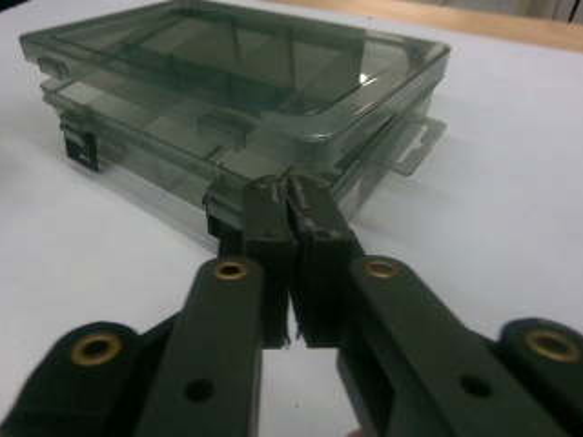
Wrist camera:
1. distance camera the spot at pixel (17, 308)
Measure in cm. No need to be exact. Answer in JSON.
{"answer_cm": 17}
2. How far off is the spot at pixel (518, 177) from whoever took this picture in cm? No need to be exact. Answer in JSON.
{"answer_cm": 21}
3. please estimate depth for the spot at pixel (274, 203)
Measure in cm. No need to be exact. Answer in JSON.
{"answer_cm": 10}
4. I'd like to know the distance between the spot at pixel (485, 26) and the spot at pixel (518, 177). Measure in cm. No need to be exact. Answer in JSON.
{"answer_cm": 23}
5. Can you tell how far the spot at pixel (498, 277) is from the camera in cm? No need to be exact. Answer in JSON.
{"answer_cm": 17}
6. What is the distance between the camera and the spot at pixel (485, 26) in cm? No need to be exact. Answer in JSON.
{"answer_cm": 38}
7. Less than 50 centimetres from the camera: is that where the spot at pixel (470, 90) is? Answer in JSON.
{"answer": true}
